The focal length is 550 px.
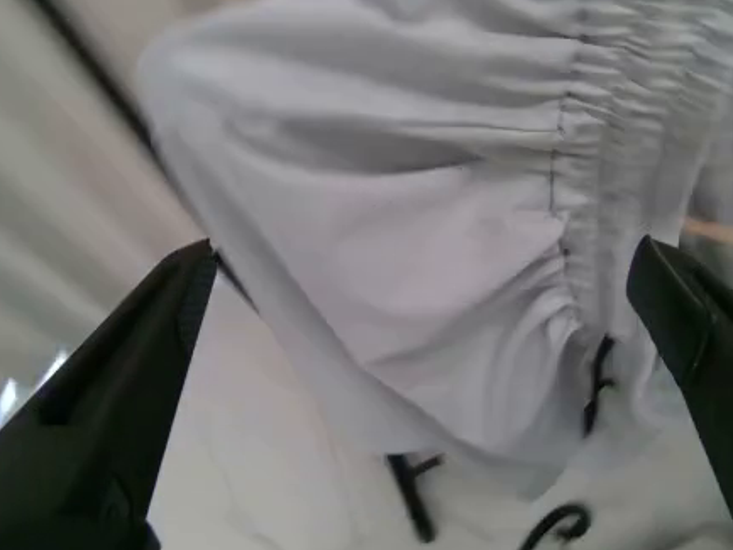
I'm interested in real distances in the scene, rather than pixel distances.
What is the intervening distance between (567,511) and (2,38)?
141.0cm

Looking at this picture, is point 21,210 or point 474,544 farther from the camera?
point 21,210

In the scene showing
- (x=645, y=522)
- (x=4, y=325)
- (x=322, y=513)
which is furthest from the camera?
(x=4, y=325)

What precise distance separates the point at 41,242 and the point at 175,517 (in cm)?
74.8

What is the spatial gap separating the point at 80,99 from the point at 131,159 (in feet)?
0.597

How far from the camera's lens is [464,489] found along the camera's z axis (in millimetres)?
1150

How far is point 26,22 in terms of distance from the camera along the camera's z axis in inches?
40.33

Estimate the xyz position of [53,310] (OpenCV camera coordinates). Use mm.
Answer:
(-862, 98, 1521)

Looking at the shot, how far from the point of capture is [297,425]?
1.355 meters

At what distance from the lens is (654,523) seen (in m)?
1.008

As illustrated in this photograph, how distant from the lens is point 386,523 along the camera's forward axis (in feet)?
3.816

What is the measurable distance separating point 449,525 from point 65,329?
3.876 ft

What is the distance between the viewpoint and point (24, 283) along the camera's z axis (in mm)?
1426

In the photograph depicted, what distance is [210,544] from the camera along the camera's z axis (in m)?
1.255

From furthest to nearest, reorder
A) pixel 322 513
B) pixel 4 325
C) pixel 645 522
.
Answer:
pixel 4 325 → pixel 322 513 → pixel 645 522

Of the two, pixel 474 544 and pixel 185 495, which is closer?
pixel 474 544

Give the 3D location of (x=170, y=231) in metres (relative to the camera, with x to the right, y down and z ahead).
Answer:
(-0.535, -0.120, 1.506)

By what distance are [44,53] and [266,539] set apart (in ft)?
3.642

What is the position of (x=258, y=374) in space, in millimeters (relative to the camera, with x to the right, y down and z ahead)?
(-287, 266, 1470)

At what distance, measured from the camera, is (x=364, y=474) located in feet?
4.058

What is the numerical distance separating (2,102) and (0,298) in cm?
55.4

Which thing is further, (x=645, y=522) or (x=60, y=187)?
(x=60, y=187)

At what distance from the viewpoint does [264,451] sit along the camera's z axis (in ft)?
4.411
